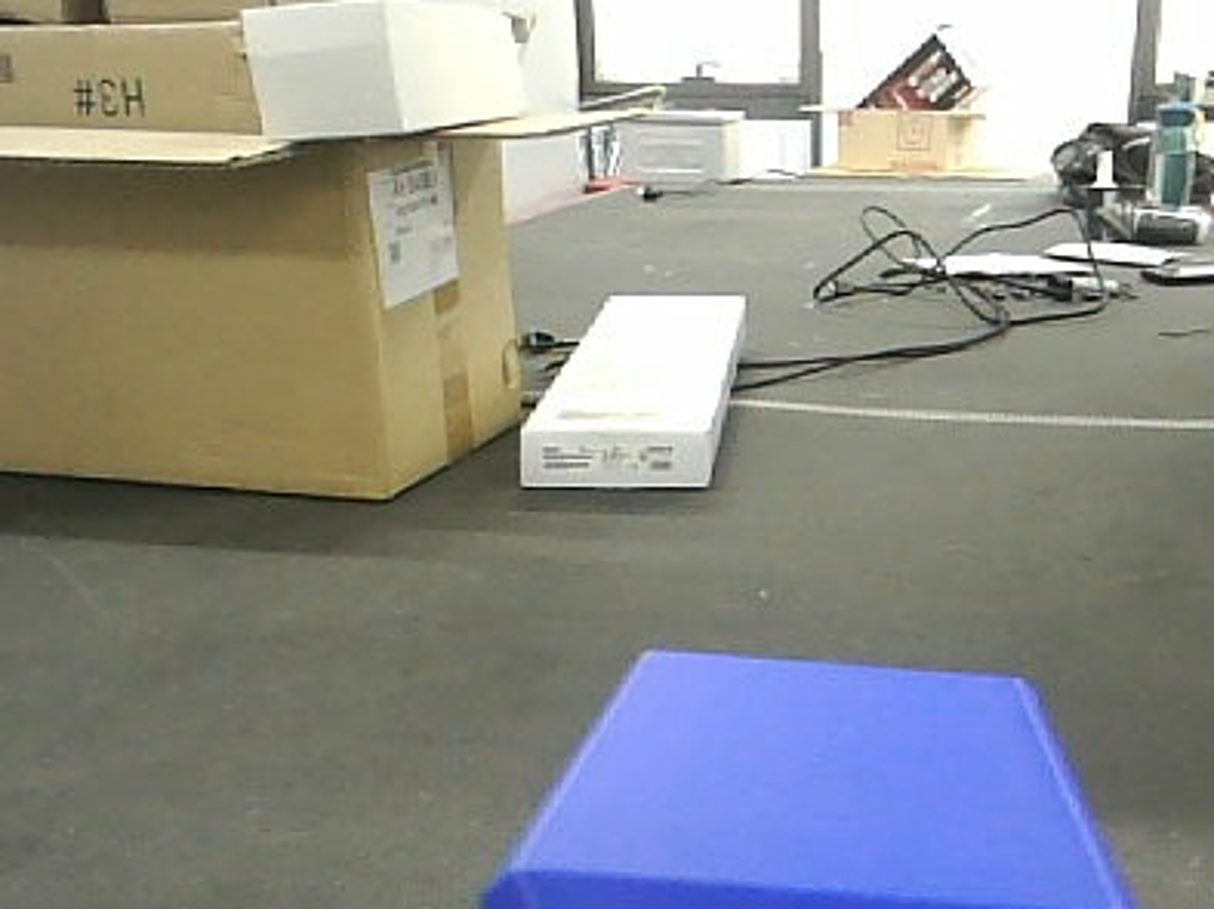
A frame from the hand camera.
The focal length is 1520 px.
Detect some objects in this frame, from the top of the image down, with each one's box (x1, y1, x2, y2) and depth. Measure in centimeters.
- small white box: [243, 0, 524, 139], 92.2 cm
- small white box: [521, 296, 746, 490], 119.4 cm

